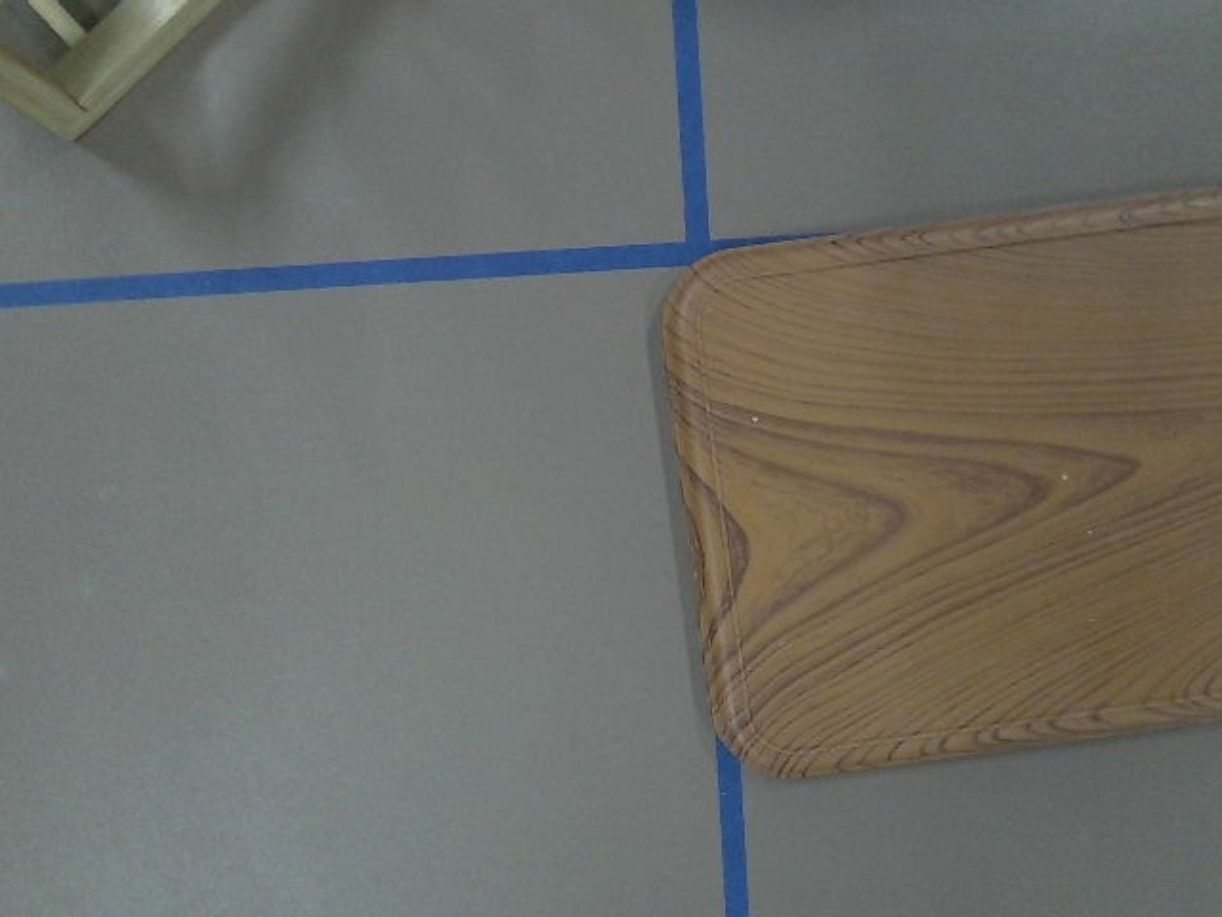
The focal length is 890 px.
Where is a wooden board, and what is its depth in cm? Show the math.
Pixel: (948, 430)
Opposite edges: (937, 226), (1002, 747)
Span in the image = √((1002 - 937)² + (747 - 226)²) = 525 px
Real span ≈ 21.2 cm
Depth = focal length · real span / span in the image = 890 · 21.2 / 525 = 35.9 cm
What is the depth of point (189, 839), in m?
0.371
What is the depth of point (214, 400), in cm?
36.9
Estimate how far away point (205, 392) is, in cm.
36.9
